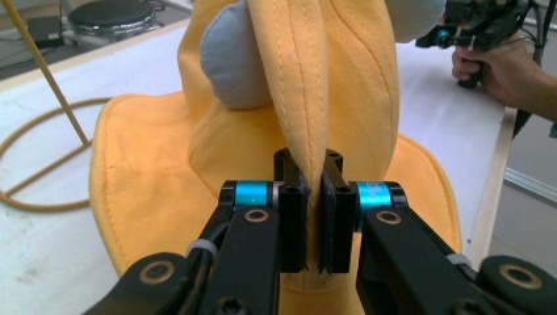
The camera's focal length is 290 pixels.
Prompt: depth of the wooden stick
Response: 19.7 centimeters

